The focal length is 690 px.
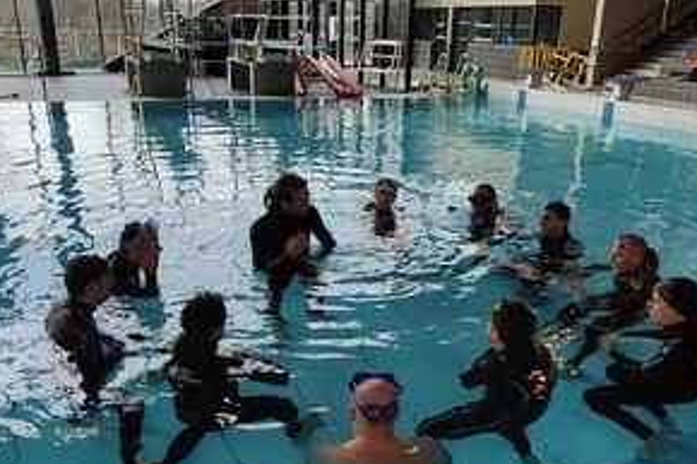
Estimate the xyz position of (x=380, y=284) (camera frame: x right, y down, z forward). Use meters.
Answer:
(0.22, 0.36, 4.55)

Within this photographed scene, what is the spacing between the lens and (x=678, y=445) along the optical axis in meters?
2.83

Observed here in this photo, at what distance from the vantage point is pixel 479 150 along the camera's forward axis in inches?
378

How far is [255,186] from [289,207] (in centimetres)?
301

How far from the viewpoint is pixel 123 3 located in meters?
14.7

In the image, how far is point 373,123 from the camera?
38.2 feet

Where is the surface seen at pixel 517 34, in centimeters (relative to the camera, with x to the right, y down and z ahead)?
(428, -489, 1769)

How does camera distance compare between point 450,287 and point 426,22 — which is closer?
point 450,287

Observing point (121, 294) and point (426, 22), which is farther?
point (426, 22)

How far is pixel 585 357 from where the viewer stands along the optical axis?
346 centimetres

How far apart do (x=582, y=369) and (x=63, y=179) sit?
18.9 ft

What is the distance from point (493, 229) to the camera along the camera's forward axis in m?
5.42

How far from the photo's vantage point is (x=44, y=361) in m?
3.43

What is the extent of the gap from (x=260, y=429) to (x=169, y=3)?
53.2ft

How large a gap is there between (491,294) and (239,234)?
2.16 metres

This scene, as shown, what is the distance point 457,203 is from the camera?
6.75 metres

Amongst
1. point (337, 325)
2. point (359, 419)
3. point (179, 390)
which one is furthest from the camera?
point (337, 325)

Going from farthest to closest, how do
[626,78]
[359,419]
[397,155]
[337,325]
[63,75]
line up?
1. [63,75]
2. [626,78]
3. [397,155]
4. [337,325]
5. [359,419]

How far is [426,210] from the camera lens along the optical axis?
6.40m

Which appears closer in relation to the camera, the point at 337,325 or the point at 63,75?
the point at 337,325

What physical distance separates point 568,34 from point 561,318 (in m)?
14.3

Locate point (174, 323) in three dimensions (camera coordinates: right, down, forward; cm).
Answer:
(-98, 53, 391)

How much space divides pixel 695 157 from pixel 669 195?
2.61 metres
